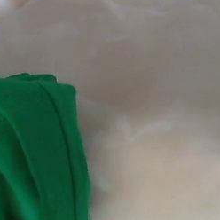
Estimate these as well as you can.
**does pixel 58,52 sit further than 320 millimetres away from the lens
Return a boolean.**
False

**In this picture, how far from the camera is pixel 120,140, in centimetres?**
15.1 centimetres

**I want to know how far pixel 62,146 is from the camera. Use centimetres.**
11.6 centimetres

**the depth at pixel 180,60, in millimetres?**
148 millimetres

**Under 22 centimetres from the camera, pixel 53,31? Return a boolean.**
True

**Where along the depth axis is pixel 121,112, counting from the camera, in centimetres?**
15.1 centimetres

